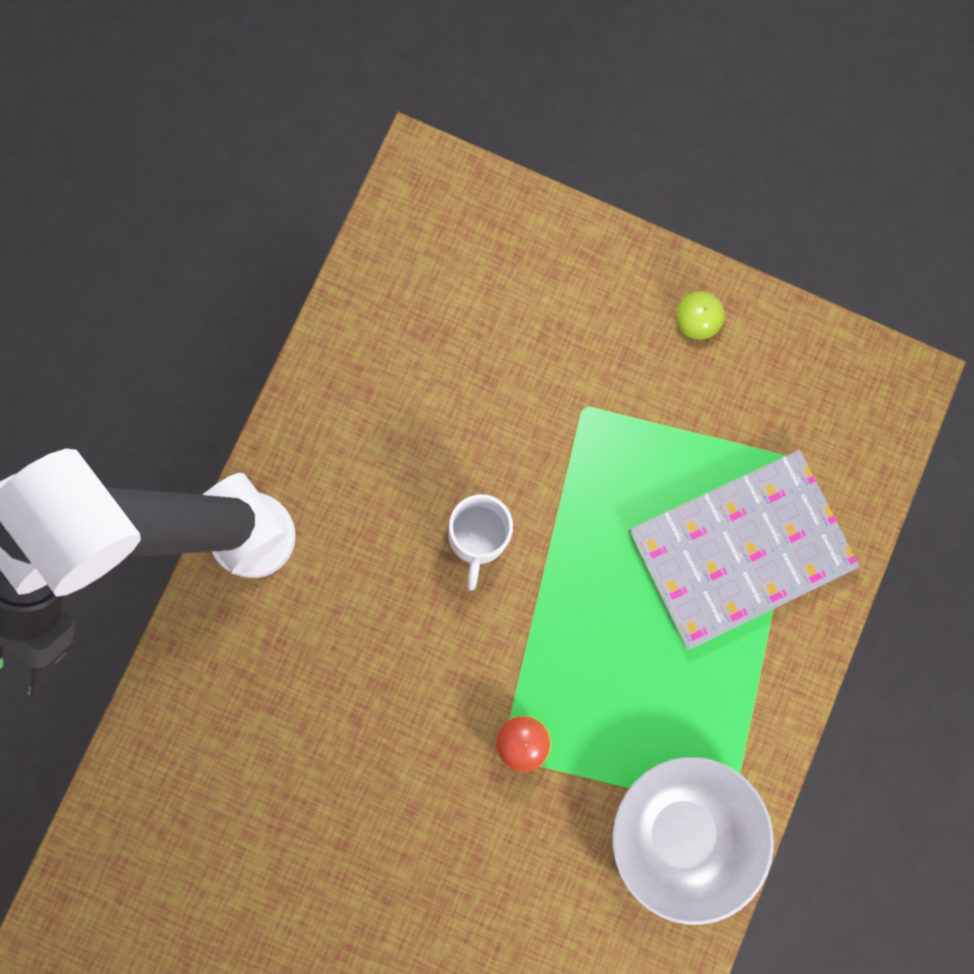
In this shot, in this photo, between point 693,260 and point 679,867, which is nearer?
point 679,867

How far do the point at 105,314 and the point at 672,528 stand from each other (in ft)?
4.75

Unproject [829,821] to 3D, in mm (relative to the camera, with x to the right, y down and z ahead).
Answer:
(669, 654, 2414)

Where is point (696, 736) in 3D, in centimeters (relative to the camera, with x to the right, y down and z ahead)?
(25.8, 30.7, 151.6)

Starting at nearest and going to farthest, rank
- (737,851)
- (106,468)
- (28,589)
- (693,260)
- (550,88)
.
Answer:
(28,589) → (737,851) → (693,260) → (106,468) → (550,88)

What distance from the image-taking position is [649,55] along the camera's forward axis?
104.02 inches

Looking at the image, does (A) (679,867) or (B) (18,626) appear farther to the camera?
(A) (679,867)

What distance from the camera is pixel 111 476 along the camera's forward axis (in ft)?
8.03

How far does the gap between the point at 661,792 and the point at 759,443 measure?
1.490 ft

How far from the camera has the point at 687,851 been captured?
1.49m

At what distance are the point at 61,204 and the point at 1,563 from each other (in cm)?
161.4

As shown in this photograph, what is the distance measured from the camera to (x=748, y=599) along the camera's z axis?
1.52 metres

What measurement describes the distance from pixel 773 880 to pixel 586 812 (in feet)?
3.48

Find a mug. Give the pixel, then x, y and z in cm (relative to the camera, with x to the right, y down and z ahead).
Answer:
[479, 532], at (-0.9, 5.6, 153.8)

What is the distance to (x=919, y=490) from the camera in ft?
8.29

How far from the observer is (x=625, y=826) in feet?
4.81

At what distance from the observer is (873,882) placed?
2400 mm

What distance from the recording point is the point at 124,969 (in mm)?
1442

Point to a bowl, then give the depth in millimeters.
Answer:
(693, 841), 1492 millimeters
